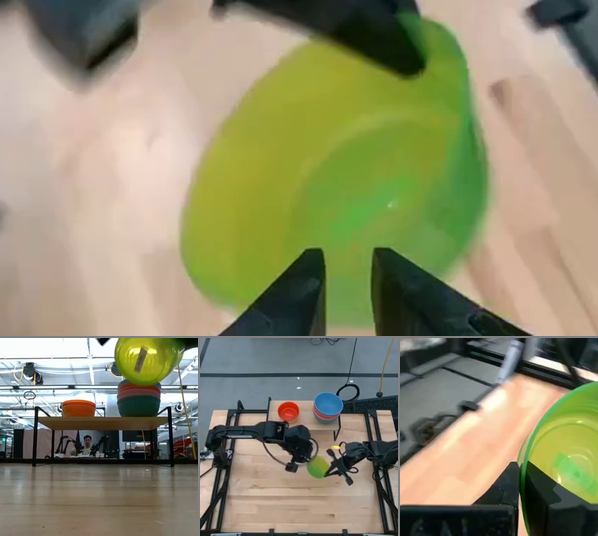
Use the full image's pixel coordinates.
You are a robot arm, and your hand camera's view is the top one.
Input: What distance is the bowl seen at 341,183 from the robot's fingertips?
(1) 2 cm
(2) 9 cm
(3) 1 cm
(4) 4 cm
Output: (2) 9 cm
